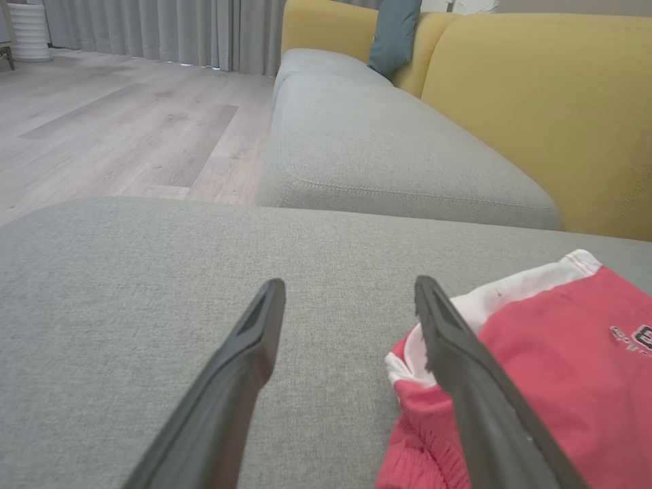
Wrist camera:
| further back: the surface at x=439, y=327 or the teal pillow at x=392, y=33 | The teal pillow at x=392, y=33. |
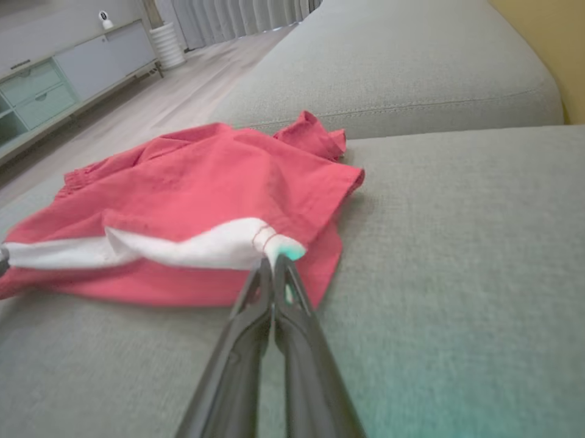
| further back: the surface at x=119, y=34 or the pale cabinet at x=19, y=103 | The surface at x=119, y=34. |
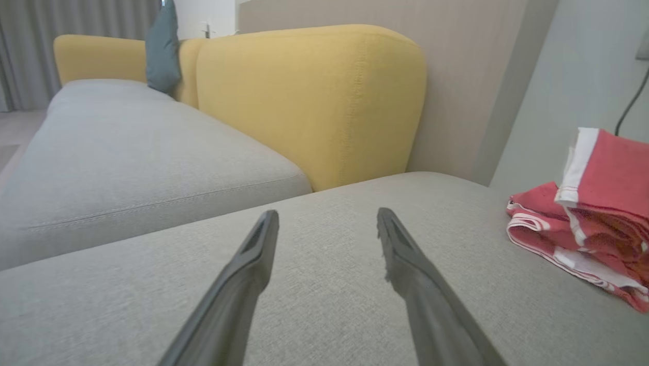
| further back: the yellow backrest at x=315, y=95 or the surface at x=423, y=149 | The surface at x=423, y=149. |
